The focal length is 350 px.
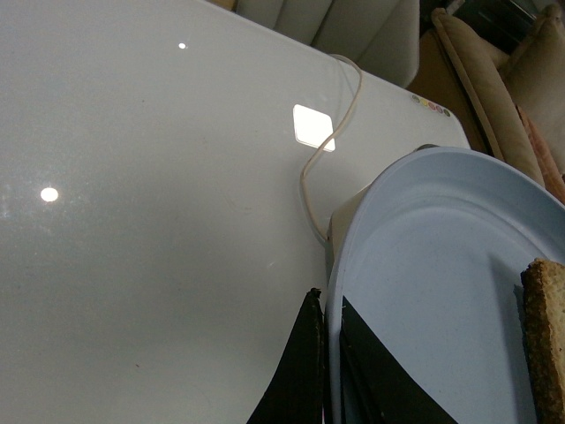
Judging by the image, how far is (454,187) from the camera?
0.16 m

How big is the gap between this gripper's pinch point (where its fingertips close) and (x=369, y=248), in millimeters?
37

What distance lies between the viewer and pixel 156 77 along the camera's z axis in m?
0.48

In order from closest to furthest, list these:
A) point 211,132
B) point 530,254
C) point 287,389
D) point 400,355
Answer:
point 287,389
point 400,355
point 530,254
point 211,132

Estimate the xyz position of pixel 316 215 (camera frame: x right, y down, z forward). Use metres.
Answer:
(0.048, -0.002, 0.505)

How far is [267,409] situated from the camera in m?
0.06

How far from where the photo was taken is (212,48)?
1.863 ft

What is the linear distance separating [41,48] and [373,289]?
0.49 metres

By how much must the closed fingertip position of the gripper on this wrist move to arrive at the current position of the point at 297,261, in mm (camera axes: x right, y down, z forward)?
(9, 37, 350)

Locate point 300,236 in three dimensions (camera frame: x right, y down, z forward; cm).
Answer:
(2.3, 2.6, 47.4)

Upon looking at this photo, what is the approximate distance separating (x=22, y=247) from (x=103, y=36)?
12.35 inches

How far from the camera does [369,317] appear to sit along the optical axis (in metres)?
0.12

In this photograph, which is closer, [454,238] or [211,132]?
[454,238]

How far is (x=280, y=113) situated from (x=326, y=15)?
39.8 centimetres

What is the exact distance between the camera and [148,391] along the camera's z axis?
1.018 feet

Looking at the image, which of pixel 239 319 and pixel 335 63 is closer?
pixel 239 319

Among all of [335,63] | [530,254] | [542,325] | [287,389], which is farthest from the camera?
[335,63]

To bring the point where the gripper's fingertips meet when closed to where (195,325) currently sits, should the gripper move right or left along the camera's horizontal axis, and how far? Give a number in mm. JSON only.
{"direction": "left", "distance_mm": 97}

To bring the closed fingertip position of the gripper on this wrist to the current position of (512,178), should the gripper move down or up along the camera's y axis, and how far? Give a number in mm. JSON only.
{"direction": "up", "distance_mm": 39}

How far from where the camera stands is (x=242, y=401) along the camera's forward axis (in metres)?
0.34

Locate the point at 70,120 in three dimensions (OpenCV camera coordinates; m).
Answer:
(-0.239, -0.108, 0.392)

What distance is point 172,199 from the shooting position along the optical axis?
40.7cm

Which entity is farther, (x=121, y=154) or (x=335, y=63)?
(x=335, y=63)

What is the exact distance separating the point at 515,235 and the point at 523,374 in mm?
69

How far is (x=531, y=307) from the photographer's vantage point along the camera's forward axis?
0.503ft

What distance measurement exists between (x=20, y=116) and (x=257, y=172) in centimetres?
27.3

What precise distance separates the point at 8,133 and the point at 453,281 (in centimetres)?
42.1
